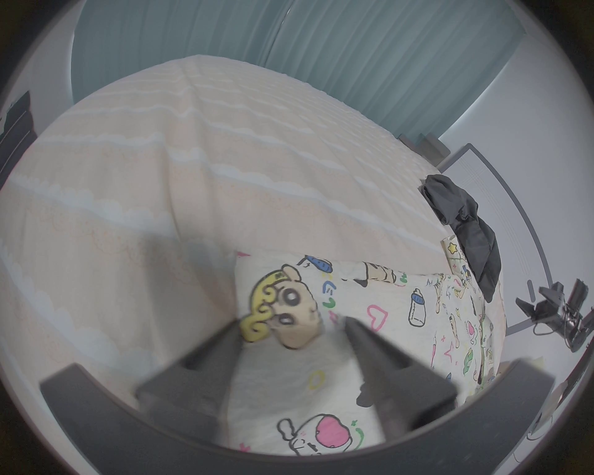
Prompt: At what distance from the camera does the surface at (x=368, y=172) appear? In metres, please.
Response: 0.257 metres

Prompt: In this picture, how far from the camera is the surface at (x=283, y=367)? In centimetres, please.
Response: 6.9 centimetres

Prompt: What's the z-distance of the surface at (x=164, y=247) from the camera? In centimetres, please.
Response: 7.6 centimetres

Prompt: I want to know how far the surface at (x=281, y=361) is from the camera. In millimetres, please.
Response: 70 millimetres

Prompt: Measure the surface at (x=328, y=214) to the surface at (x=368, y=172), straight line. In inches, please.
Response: 6.7 inches

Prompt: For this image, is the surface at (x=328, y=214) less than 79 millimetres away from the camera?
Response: nope

